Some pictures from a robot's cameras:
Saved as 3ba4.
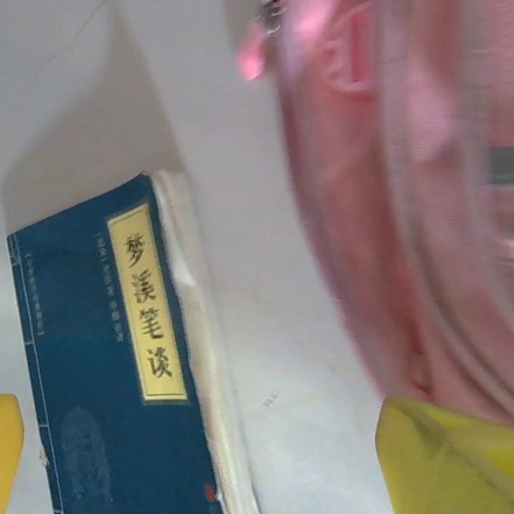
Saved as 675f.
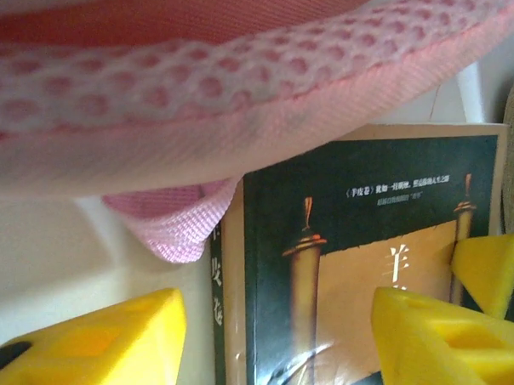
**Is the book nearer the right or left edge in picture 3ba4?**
Left.

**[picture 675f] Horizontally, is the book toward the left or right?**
Right.

